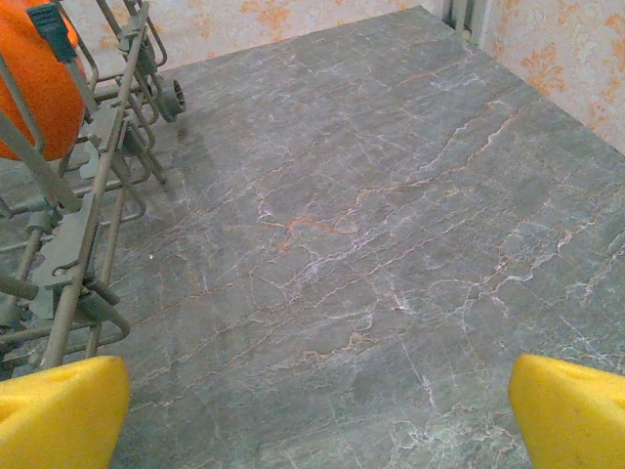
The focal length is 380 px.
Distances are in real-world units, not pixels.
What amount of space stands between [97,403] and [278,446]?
0.310 feet

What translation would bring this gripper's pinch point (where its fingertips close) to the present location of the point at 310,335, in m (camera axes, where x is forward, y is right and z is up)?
(0.091, -0.003, -0.015)

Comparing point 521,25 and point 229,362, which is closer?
point 229,362

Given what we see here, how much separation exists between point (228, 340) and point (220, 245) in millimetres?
62

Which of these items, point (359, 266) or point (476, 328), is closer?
point (476, 328)

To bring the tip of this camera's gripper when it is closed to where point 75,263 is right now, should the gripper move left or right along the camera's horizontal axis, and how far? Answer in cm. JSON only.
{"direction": "left", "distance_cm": 8.2}

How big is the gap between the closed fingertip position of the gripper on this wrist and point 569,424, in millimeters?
53

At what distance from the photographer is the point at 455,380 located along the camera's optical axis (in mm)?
162

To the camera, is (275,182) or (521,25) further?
(521,25)

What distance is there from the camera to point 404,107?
0.971 feet

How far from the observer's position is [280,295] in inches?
7.89

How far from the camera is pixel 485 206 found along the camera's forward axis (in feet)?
0.727

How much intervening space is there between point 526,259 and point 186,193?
0.699 feet

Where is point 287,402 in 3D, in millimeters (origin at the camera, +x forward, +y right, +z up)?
(165, -13, -74)

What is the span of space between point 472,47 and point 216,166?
0.254m

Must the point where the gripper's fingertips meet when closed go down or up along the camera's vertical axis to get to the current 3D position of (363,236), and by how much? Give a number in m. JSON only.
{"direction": "up", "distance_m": 0.032}

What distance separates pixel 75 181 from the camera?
11.19 inches

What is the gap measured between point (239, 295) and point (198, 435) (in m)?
0.068

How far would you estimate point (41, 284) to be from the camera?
126 millimetres

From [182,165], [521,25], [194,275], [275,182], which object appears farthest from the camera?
[521,25]

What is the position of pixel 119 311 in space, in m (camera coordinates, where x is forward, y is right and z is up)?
(0.207, -0.107, -0.044)

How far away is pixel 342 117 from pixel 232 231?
0.130 meters

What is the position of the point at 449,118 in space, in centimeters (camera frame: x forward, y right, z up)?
(28.0, 9.8, 8.3)

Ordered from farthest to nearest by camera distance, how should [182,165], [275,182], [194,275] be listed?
[182,165] > [275,182] > [194,275]

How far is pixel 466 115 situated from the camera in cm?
27.9

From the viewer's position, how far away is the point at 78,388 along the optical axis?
0.076 m

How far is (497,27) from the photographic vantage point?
15.43 inches
